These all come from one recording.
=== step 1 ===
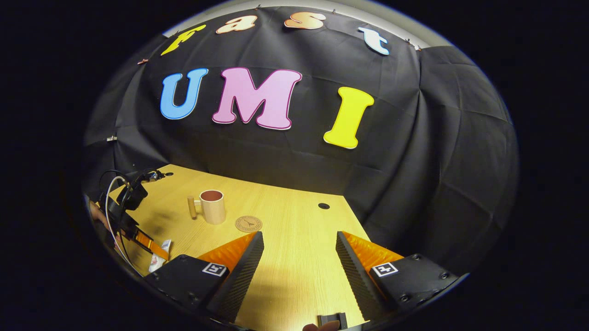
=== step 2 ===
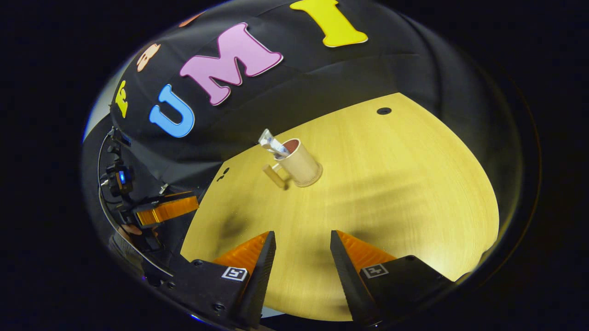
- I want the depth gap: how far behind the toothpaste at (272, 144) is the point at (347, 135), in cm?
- around 9.6 cm
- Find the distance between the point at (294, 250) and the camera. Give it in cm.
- around 25.6 cm
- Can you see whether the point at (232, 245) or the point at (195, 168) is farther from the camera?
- the point at (195, 168)
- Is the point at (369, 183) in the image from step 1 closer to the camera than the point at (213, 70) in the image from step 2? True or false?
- false
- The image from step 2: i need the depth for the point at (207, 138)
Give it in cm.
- around 68.9 cm
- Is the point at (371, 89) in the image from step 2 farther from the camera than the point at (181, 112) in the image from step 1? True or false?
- false
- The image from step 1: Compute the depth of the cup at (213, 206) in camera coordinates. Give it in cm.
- around 37.2 cm
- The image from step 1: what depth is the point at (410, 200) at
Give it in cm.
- around 57.3 cm
